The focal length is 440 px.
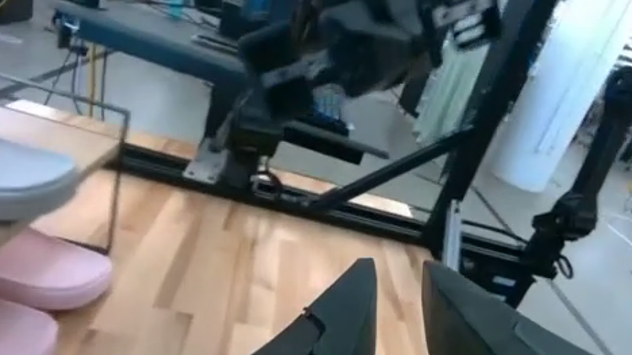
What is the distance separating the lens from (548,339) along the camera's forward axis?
0.061 metres

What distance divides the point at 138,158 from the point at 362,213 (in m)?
0.392

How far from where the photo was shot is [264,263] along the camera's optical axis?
0.599 metres

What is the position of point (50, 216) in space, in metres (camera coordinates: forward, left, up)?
(0.564, 0.322, -0.049)

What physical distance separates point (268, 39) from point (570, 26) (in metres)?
3.811

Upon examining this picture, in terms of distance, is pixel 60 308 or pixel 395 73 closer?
pixel 395 73

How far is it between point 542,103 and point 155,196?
11.823ft

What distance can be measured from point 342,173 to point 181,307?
0.563 m

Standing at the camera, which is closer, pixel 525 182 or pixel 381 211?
pixel 381 211

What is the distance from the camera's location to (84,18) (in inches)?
32.89

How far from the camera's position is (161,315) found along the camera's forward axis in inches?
18.35

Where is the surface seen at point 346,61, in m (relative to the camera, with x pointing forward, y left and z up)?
(0.286, -0.020, 0.075)

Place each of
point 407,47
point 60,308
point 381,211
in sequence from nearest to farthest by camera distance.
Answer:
point 407,47 → point 60,308 → point 381,211

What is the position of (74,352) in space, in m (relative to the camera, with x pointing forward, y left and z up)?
(0.400, 0.213, -0.156)

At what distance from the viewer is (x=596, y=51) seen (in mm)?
3275

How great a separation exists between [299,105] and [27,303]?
1.097ft

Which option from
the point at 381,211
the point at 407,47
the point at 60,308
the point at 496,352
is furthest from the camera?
the point at 381,211

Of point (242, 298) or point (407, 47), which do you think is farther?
point (242, 298)

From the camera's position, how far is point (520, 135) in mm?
3639

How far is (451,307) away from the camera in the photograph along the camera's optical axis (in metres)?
0.076

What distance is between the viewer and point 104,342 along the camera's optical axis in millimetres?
419

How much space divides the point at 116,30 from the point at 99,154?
19.21 inches

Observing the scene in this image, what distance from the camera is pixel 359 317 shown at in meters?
0.072
